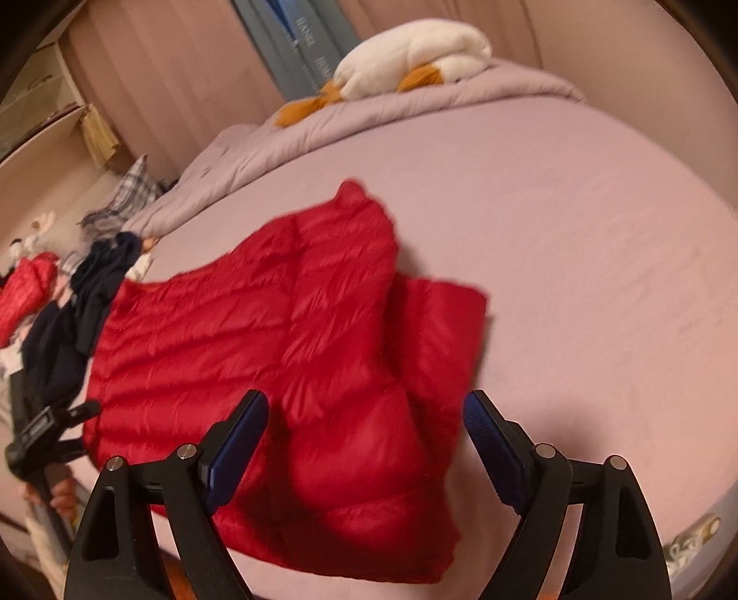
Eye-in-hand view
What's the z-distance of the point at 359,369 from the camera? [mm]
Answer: I'd estimate 116 mm.
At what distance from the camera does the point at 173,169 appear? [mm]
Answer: 1268 mm.
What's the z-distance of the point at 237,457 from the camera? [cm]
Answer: About 7.9 cm from the camera.
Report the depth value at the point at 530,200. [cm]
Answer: About 25.2 cm from the camera.
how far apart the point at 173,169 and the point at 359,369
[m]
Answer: Roughly 1.892 m in a straight line.
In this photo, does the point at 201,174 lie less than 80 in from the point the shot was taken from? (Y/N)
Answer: Y
